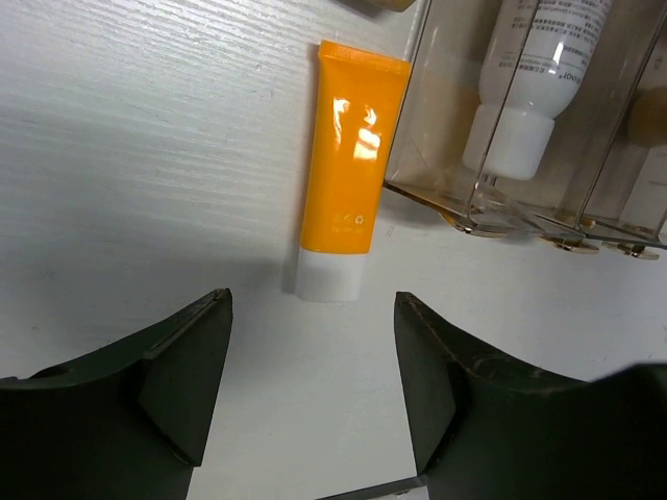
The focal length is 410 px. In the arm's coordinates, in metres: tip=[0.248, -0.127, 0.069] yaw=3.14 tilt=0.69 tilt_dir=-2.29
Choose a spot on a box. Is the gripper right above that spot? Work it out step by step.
Box: at (490, 213)
Going straight down, the gripper lands at: (259, 250)
Error right in the image ≈ 0.085 m
Error up in the image ≈ 0.022 m
Image right, in the arm's axes = (cos(yaw), sin(yaw)) = (cos(3.14), sin(3.14)) = (-1.000, 0.002)
Image up, in the arm's axes = (-sin(yaw), cos(yaw)) = (-0.002, -1.000)
Move = error right × image right + error up × image up = 0.085 × (-1.000, 0.002) + 0.022 × (-0.002, -1.000) = (-0.085, -0.022) m
New position = tip + move = (0.248, -0.127) + (-0.085, -0.022) = (0.163, -0.149) m
Distance to move = √((-0.085)² + (-0.022)²) = 0.088 m
Lined up (within 0.02 m)? 0.088 ≥ 0.02, so no
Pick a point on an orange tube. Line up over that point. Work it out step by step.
Orange tube: at (352, 155)
Going straight down, the gripper lands at: (259, 250)
Error right in the image ≈ 0.040 m
Error up in the image ≈ 0.044 m
Image right, in the arm's axes = (cos(yaw), sin(yaw)) = (cos(3.14), sin(3.14)) = (-1.000, 0.002)
Image up, in the arm's axes = (-sin(yaw), cos(yaw)) = (-0.002, -1.000)
Move = error right × image right + error up × image up = 0.040 × (-1.000, 0.002) + 0.044 × (-0.002, -1.000) = (-0.040, -0.044) m
New position = tip + move = (0.248, -0.127) + (-0.040, -0.044) = (0.208, -0.171) m
Distance to move = √((-0.040)² + (-0.044)²) = 0.059 m
Lined up before moving (within 0.02 m)? 0.059 ≥ 0.02, so no
